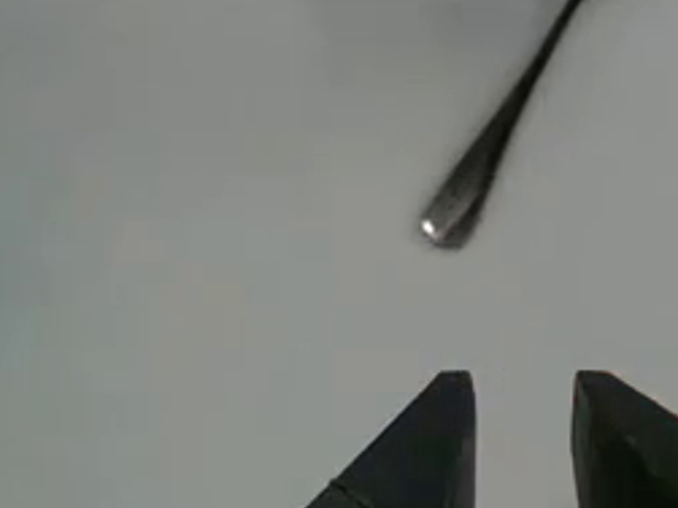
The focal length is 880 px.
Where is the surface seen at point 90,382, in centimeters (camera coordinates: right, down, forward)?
(-7.7, 4.1, 28.9)

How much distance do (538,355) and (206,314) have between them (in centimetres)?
10.6

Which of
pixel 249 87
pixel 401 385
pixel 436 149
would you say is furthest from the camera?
pixel 249 87

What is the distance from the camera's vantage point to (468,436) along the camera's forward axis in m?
0.088

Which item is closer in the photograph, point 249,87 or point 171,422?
point 171,422

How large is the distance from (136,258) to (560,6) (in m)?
0.167

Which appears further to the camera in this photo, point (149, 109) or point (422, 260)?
point (149, 109)

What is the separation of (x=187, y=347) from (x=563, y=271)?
0.395ft

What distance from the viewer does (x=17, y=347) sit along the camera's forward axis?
300 mm

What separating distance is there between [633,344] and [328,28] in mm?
154

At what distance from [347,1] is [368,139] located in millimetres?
57

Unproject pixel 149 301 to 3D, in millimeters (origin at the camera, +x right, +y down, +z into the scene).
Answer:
(-60, 15, 295)

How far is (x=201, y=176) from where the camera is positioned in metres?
0.307

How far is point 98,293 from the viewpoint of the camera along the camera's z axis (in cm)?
30.0

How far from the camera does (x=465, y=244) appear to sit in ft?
0.904

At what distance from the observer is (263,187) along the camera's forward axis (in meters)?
0.299

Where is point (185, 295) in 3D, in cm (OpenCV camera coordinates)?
(-4.9, 1.4, 29.2)

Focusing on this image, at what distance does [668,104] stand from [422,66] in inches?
3.30

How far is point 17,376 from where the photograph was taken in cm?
29.6

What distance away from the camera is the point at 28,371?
29.6 centimetres

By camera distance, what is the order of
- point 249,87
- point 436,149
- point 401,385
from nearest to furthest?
1. point 401,385
2. point 436,149
3. point 249,87

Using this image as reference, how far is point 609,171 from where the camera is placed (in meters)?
0.273

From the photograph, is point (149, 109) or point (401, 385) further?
point (149, 109)
